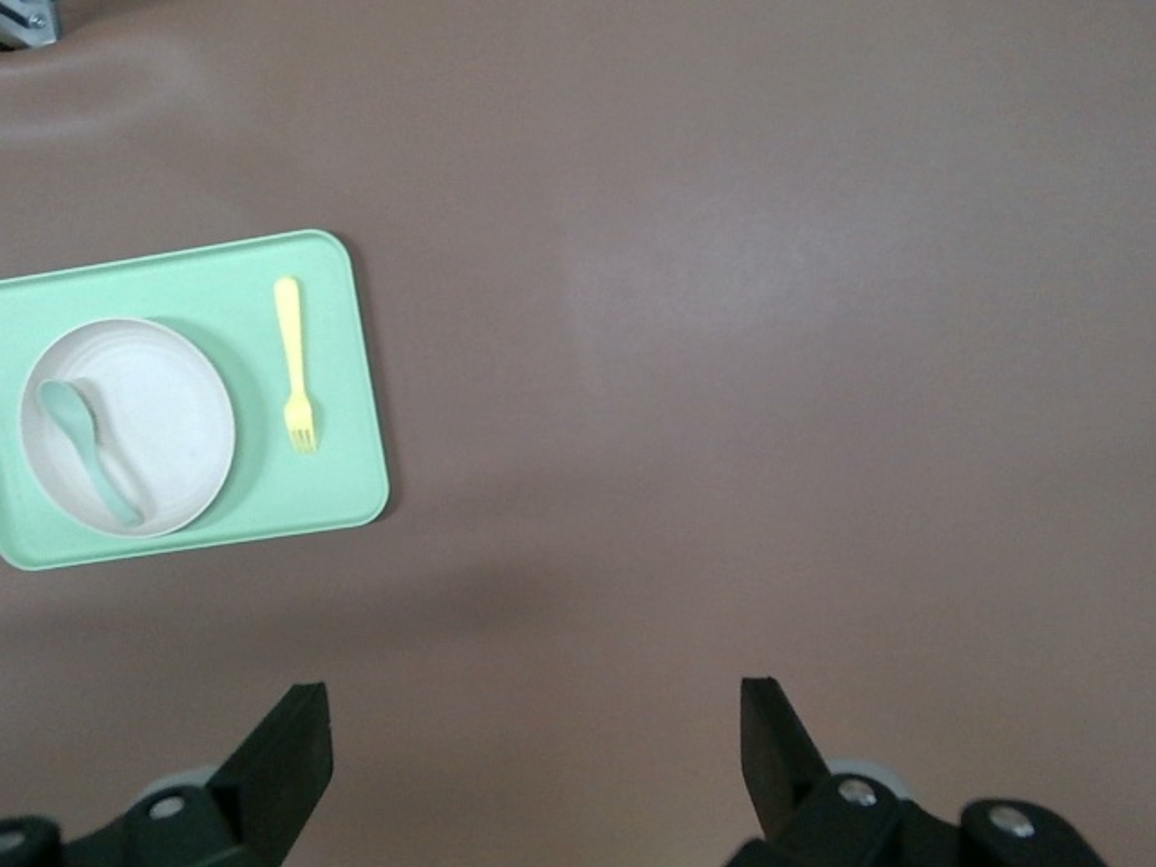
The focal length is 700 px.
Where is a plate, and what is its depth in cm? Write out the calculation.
Pixel: (172, 409)
Edges: (48, 349), (206, 507)
Size in pixels = sqrt((206 - 48)^2 + (507 - 349)^2) = 223 px
True size: about 19.7 cm
Depth = focal length * true size / size in pixels = 700 * 19.7 / 223 = 61.8 cm
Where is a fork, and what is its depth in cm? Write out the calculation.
Pixel: (293, 351)
Edges: (284, 277), (303, 451)
Size in pixels = sqrt((303 - 284)^2 + (451 - 277)^2) = 175 px
True size: about 15.5 cm
Depth = focal length * true size / size in pixels = 700 * 15.5 / 175 = 62.0 cm
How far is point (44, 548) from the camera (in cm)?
64.7
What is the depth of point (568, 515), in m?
0.629
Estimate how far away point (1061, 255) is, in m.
0.587
